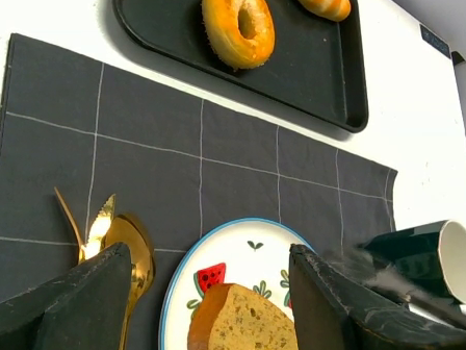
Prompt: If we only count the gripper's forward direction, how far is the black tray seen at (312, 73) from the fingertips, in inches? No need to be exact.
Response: Counting only the direction the gripper points, the black tray is ahead of the jaw tips by 15 in.

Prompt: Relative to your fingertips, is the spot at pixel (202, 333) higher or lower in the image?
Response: In the image, the spot at pixel (202, 333) appears lower than the fingertips.

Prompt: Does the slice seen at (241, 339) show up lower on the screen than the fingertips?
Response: Yes.

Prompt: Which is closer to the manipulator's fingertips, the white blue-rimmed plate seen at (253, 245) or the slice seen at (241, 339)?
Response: Comparing distances from the fingertips to the white blue-rimmed plate and to the slice seen at (241, 339), the shorter one belongs to the slice.

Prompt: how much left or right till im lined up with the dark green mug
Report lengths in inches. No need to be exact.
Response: The side offset from the fingertips to the dark green mug works out to 8 in right.

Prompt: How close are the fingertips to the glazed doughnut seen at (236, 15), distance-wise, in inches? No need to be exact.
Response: The distance from the fingertips to the glazed doughnut seen at (236, 15) is 13 in.

